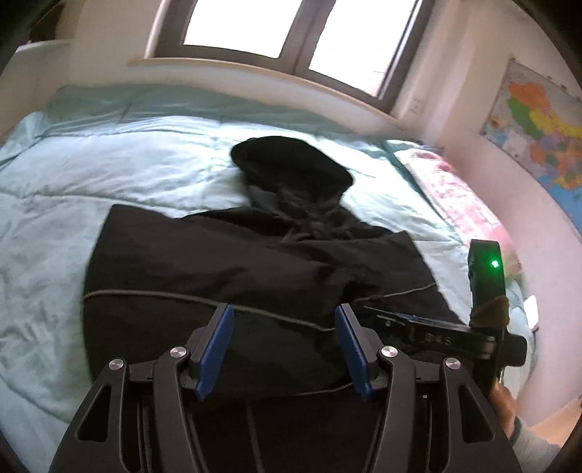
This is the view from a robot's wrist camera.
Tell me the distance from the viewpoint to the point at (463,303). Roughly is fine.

0.41 metres, roughly.

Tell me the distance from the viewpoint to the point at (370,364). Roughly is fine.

0.07 metres, roughly.

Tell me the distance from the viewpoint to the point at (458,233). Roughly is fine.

0.65 metres, roughly.

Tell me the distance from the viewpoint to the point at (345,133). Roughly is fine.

0.91 metres, roughly.

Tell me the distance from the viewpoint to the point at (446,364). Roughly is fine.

0.06 metres, roughly.

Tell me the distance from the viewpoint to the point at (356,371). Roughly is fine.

0.08 metres, roughly.

